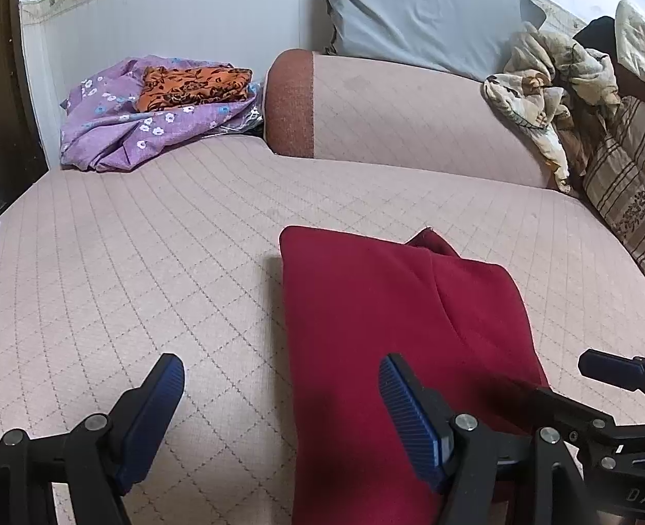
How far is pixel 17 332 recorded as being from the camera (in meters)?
0.208

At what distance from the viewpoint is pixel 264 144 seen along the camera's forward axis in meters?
0.639

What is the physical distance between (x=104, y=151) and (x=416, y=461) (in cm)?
65.6

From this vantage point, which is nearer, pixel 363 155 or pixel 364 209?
pixel 364 209

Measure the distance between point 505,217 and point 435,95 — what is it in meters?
0.312

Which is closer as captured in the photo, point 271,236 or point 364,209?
point 271,236

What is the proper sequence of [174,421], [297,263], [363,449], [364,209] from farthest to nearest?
[364,209]
[297,263]
[174,421]
[363,449]

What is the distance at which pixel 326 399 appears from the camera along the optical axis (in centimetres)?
16.6

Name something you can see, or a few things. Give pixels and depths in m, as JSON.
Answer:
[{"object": "close red garment", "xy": [379, 327], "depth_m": 0.210}, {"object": "pink quilted bed", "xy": [141, 256], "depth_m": 0.322}]

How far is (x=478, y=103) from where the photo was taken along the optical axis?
60.9cm

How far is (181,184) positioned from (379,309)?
15.44 inches

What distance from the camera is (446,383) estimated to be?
0.183 m

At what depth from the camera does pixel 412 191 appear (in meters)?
0.514

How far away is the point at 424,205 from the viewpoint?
477 mm

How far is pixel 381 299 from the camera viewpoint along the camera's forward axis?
23.0 cm

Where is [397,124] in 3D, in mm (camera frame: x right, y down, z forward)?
(161, -283, 605)

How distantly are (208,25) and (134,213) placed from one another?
66.4 centimetres

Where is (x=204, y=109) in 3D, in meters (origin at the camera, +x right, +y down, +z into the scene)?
(-0.227, -0.308, 0.553)
